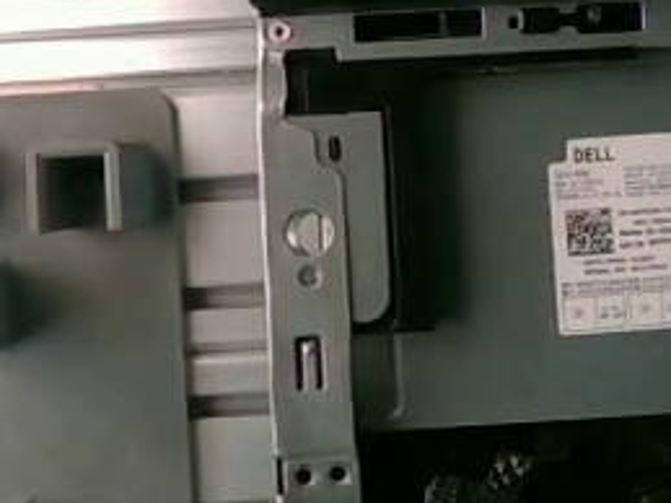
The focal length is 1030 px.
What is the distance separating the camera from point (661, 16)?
0.207m

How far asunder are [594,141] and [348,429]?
0.263 ft

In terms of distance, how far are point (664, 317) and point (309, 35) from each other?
98mm

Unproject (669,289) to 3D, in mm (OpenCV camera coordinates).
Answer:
(73, 8, 222)

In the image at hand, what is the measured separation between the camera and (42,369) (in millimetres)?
388

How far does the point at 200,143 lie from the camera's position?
38.2 centimetres

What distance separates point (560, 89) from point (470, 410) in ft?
0.238

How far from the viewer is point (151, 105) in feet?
1.244

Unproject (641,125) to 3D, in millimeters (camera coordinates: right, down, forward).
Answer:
(67, -27, 219)

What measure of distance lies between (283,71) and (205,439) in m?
0.211

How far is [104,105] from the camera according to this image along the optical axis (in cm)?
38.0

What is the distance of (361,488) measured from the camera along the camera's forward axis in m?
0.217

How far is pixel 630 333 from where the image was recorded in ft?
0.732

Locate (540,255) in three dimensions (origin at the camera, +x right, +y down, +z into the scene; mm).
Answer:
(45, 1, 222)

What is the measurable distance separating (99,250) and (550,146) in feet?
0.693

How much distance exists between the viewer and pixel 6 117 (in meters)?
0.383

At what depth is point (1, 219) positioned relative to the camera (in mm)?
385
